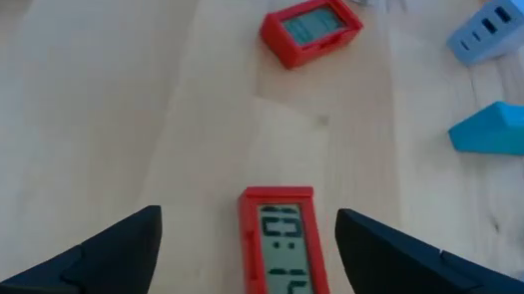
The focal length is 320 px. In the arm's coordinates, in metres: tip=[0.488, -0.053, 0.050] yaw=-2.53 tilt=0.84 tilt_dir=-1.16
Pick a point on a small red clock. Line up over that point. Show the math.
Small red clock: at (286, 272)
Where the gripper would land: (216, 251)
Offset right in the image ≈ 0.029 m
Offset up in the image ≈ -0.011 m
Image right, in the arm's axes = (cos(yaw), sin(yaw)) = (cos(-2.53), sin(-2.53)) = (-0.819, -0.574)
Image up, in the arm's axes = (-sin(yaw), cos(yaw)) = (0.574, -0.819)
Move = offset right × image right + offset up × image up = 0.029 × (-0.819, -0.574) + (-0.011) × (0.574, -0.819) = (-0.030, -0.008) m
New position = tip + move = (0.488, -0.053) + (-0.030, -0.008) = (0.458, -0.061) m
Length of the move = √((-0.030)² + (-0.008)²) = 0.031 m
Lined up already (within 0.02 m)? 0.031 ≥ 0.02, so no
